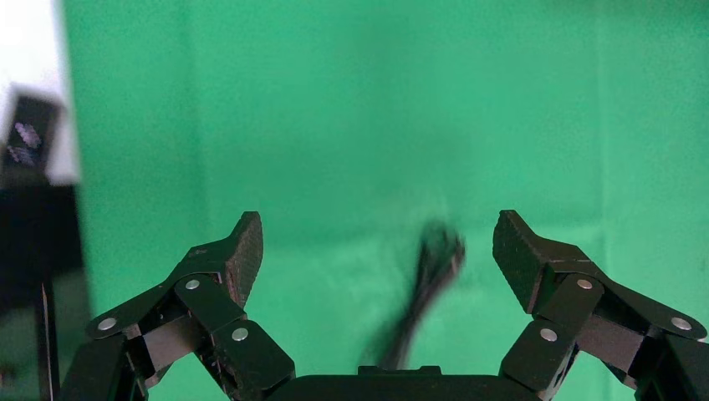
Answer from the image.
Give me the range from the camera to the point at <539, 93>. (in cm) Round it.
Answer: Close to 32cm.
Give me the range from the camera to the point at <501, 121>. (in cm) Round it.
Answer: Close to 32cm.
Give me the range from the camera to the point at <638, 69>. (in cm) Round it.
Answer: Close to 33cm.
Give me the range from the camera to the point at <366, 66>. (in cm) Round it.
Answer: Close to 30cm.
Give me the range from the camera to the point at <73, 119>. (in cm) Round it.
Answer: Close to 28cm.
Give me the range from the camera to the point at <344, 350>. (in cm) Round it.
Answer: Close to 31cm.
